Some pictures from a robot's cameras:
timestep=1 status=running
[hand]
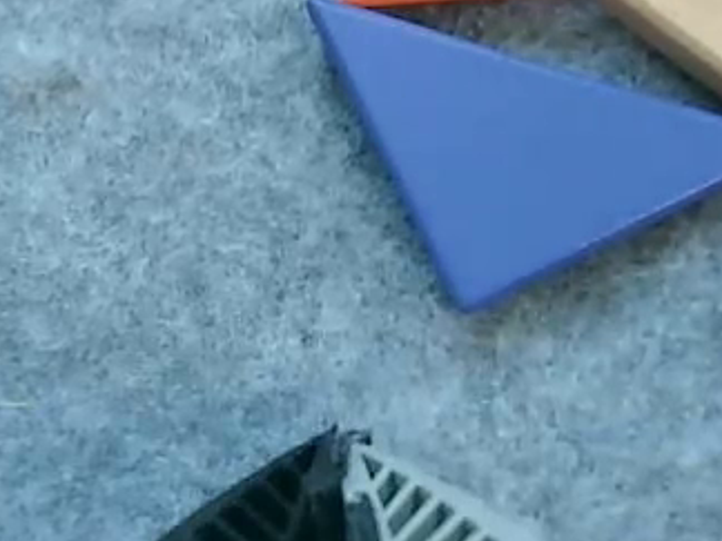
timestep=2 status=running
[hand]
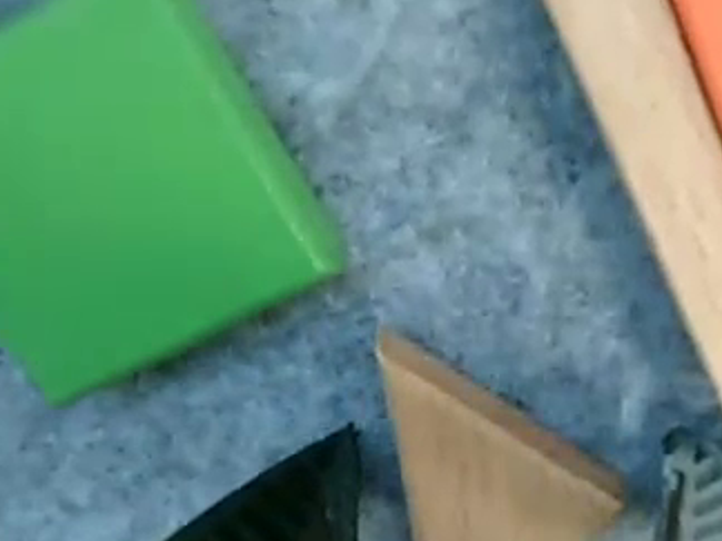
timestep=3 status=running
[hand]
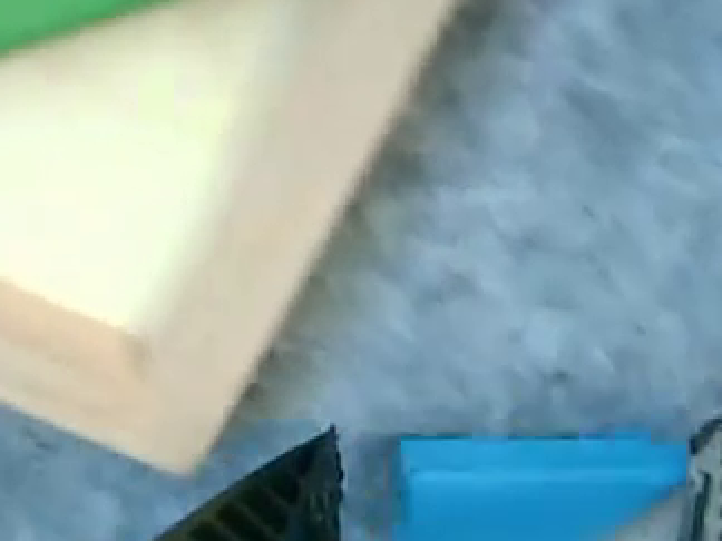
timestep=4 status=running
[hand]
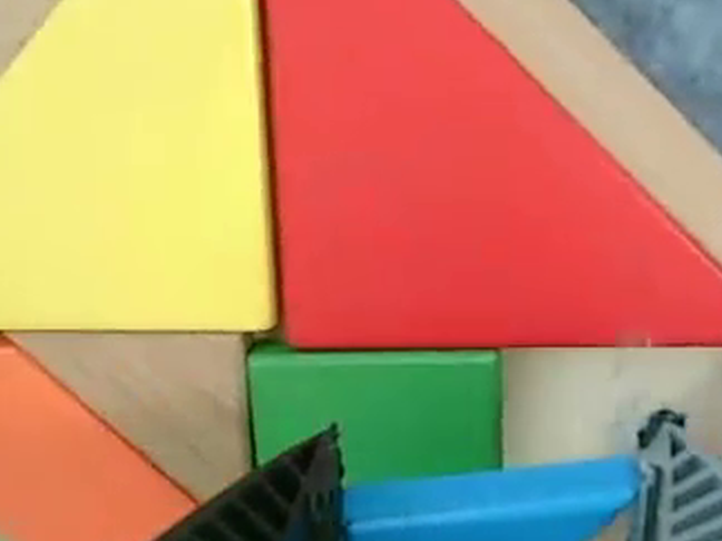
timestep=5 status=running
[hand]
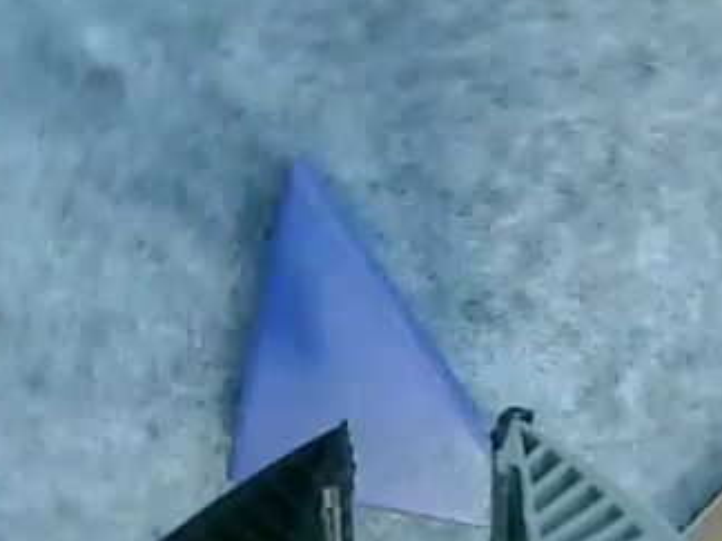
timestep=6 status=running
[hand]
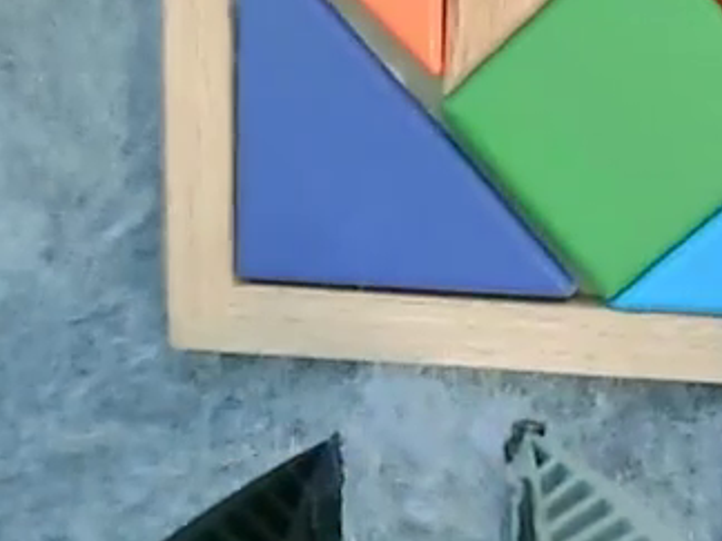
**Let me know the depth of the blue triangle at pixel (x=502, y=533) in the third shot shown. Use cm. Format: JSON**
{"result_cm": 12.0}

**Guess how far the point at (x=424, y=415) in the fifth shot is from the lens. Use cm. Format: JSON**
{"result_cm": 14.1}

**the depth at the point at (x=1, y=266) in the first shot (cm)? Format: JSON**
{"result_cm": 14.5}

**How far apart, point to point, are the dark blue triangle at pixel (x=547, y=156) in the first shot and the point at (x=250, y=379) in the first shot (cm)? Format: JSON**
{"result_cm": 5.0}

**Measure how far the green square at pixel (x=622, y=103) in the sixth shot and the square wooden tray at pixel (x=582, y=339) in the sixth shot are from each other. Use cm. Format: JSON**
{"result_cm": 3.3}

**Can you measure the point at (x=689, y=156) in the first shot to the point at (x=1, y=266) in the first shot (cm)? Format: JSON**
{"result_cm": 9.5}

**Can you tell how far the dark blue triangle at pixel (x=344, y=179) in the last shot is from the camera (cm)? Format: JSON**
{"result_cm": 13.8}

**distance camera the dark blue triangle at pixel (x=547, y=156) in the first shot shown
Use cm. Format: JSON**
{"result_cm": 12.6}

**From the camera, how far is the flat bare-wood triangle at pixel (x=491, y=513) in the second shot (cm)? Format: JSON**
{"result_cm": 10.9}

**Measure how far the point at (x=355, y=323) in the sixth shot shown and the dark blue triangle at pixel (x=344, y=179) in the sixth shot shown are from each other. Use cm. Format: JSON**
{"result_cm": 2.1}

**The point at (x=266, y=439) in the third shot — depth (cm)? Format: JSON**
{"result_cm": 12.5}

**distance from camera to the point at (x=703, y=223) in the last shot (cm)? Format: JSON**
{"result_cm": 13.4}

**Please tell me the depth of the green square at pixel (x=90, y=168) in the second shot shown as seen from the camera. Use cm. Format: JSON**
{"result_cm": 9.6}

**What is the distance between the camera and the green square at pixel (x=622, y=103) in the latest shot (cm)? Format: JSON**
{"result_cm": 13.1}

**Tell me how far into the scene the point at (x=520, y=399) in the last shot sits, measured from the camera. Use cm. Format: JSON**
{"result_cm": 15.1}

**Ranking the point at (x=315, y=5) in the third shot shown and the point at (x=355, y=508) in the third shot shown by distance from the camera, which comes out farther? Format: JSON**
{"result": "point at (x=355, y=508) in the third shot shown"}

